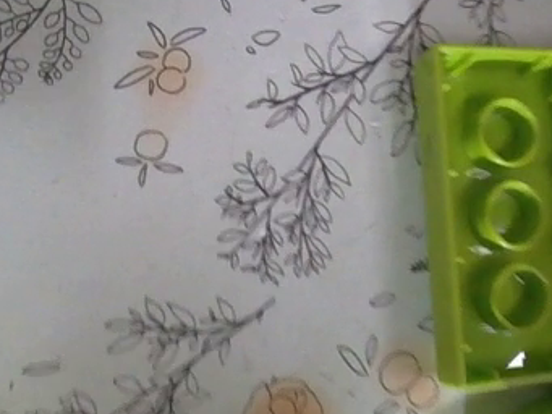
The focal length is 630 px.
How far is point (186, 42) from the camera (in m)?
0.12
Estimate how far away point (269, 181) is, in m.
0.12
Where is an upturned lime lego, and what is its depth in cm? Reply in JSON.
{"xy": [513, 238], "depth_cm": 12.0}
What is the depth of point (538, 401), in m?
0.13
